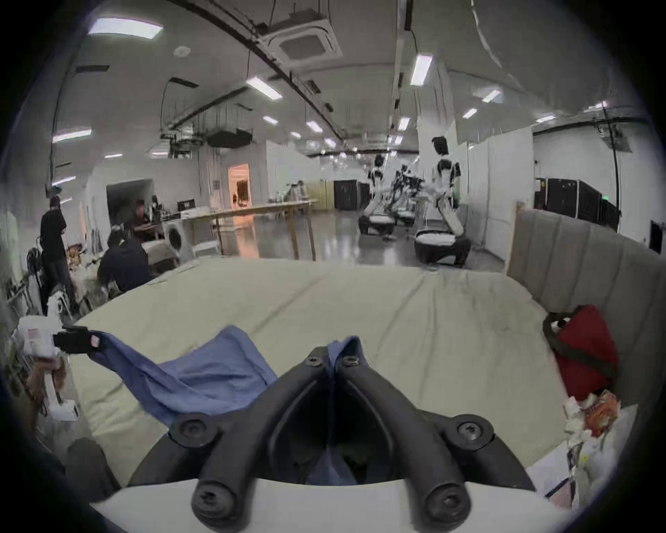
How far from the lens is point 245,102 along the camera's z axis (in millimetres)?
5660

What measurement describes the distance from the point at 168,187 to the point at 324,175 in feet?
20.643

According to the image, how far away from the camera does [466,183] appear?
307.2 cm

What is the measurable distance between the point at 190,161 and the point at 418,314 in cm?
890.8

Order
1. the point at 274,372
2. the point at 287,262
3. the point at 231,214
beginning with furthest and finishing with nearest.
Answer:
1. the point at 231,214
2. the point at 287,262
3. the point at 274,372

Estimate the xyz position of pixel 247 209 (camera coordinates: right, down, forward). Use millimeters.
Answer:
(-889, -596, 1871)

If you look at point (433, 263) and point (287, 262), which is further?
point (433, 263)

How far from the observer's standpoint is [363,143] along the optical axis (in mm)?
7467

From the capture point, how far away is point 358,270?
0.928 metres

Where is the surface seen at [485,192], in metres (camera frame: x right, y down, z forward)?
(2.413, -1.173, 2.368)

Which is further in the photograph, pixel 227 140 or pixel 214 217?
pixel 227 140

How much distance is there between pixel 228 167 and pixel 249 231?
3.511 meters

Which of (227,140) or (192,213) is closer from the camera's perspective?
(192,213)

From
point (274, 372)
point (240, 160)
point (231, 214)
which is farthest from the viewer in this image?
point (240, 160)

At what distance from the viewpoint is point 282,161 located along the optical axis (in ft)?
23.474

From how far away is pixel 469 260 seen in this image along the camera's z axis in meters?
2.239

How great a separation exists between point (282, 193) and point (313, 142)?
105.51 inches

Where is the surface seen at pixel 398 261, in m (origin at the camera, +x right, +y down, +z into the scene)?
(0.819, -0.071, 2.390)

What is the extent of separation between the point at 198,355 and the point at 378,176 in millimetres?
3674

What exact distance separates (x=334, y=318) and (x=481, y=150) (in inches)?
139.68

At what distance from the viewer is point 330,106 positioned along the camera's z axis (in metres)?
6.742

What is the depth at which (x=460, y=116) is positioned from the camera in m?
5.370

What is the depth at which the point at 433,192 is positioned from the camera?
1900 millimetres
